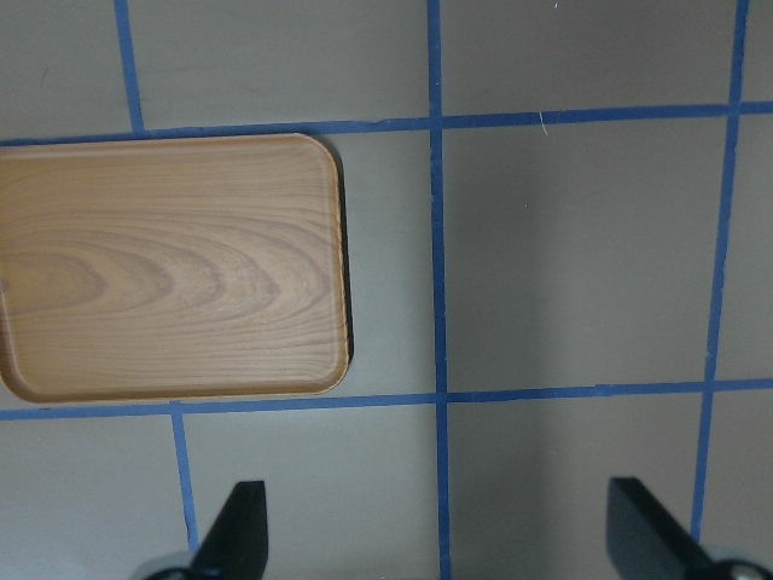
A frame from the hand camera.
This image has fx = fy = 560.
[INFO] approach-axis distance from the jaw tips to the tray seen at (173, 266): 32.3 cm
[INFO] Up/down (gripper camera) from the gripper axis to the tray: up
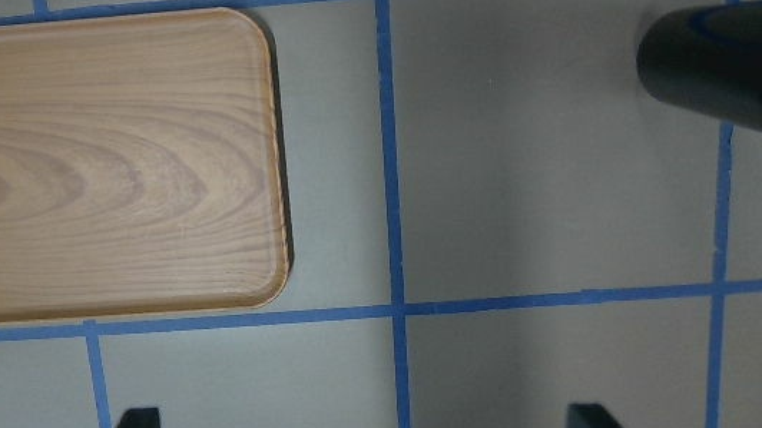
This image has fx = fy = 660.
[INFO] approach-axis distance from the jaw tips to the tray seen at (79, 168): 33.7 cm
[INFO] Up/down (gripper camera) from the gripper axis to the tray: up
